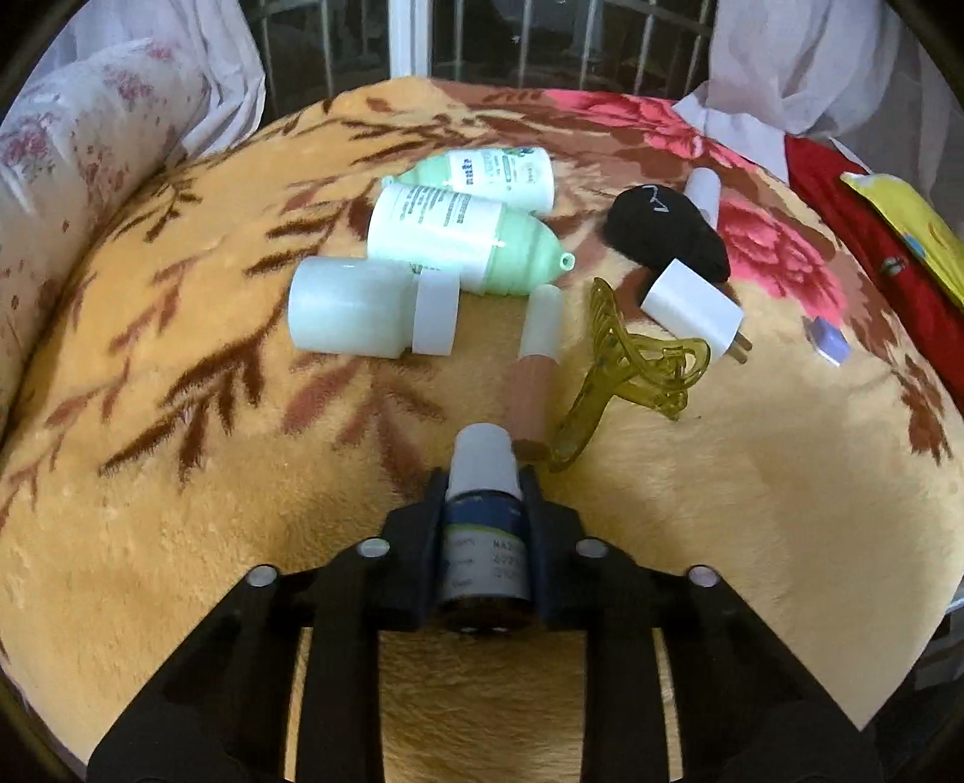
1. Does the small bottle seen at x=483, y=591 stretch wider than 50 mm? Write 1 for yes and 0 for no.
0
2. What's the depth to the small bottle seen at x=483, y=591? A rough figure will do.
7 cm.
